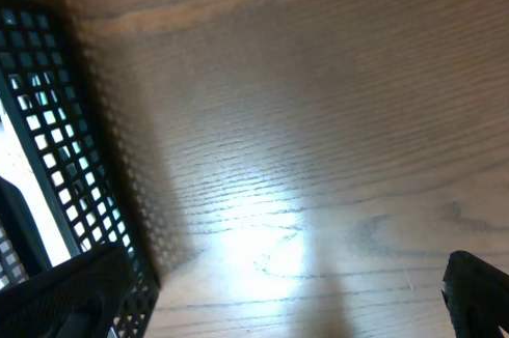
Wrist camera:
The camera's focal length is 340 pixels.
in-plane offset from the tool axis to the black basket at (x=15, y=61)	left: 15.3 cm; up: 3.8 cm
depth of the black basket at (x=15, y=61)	18.9 cm
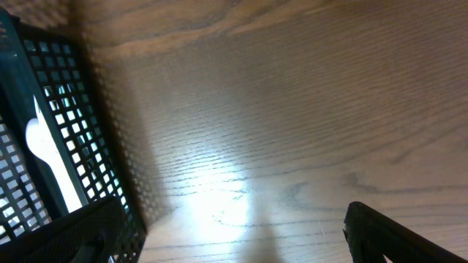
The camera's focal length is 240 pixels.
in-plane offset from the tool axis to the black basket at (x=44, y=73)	left: 15.2 cm; up: 3.4 cm
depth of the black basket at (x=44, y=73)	19.1 cm
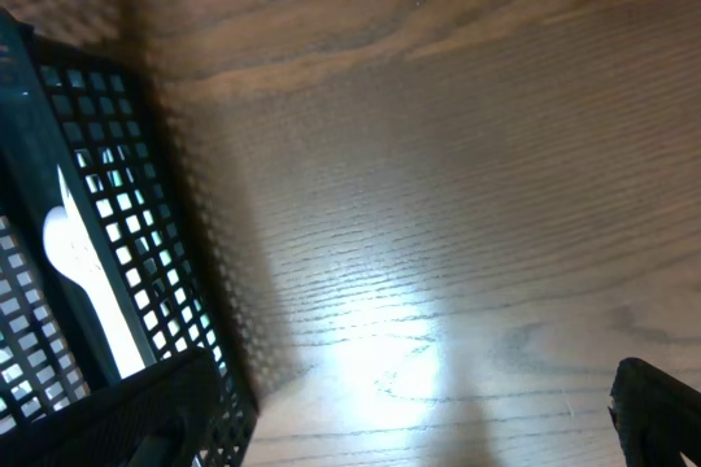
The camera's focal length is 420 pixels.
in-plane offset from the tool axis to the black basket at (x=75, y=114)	left: 15.4 cm; up: 4.1 cm
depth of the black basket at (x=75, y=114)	19.1 cm
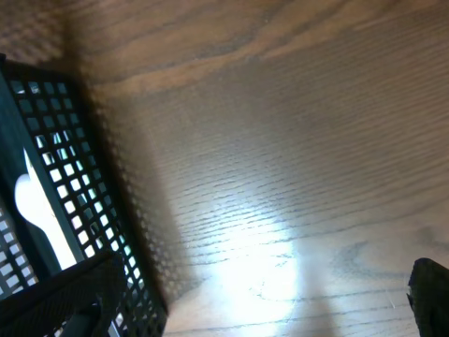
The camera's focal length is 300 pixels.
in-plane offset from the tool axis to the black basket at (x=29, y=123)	left: 15.1 cm; up: 1.7 cm
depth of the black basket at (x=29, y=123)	19.2 cm
